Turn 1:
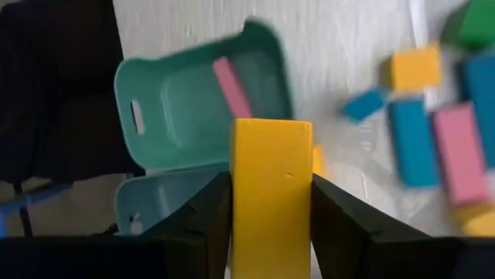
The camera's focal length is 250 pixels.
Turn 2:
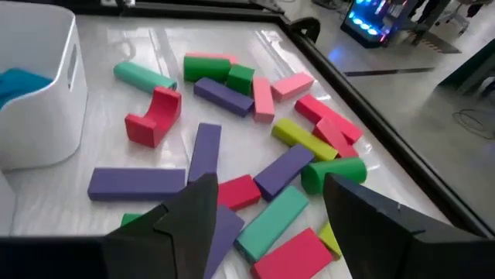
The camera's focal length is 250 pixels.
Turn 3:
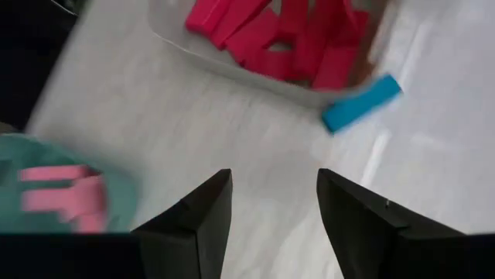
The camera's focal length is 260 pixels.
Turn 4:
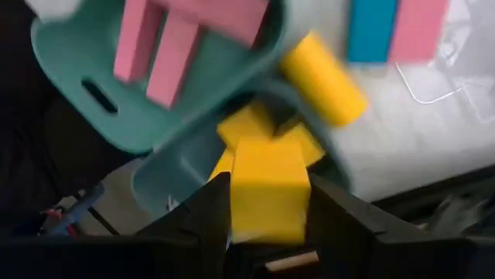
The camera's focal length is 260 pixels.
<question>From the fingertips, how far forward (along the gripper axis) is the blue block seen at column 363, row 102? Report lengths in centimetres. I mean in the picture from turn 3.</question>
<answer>~14 cm</answer>
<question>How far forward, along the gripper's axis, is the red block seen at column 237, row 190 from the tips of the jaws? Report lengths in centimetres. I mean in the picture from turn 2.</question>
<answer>~10 cm</answer>
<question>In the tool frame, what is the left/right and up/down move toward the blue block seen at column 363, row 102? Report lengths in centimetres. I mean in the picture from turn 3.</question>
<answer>right 10 cm / up 1 cm</answer>
